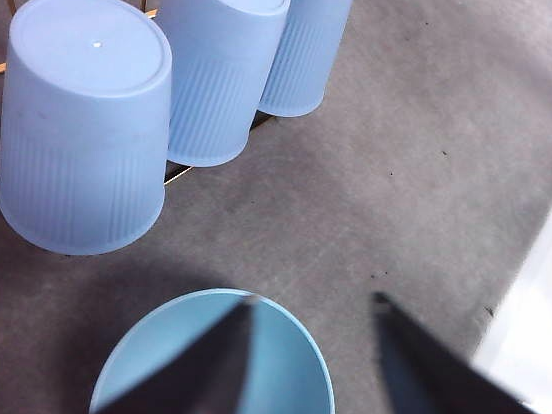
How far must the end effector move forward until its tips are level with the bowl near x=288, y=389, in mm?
101mm
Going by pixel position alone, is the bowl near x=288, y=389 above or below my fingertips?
below
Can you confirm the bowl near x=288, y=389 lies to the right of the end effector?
no
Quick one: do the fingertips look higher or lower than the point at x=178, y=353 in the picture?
higher
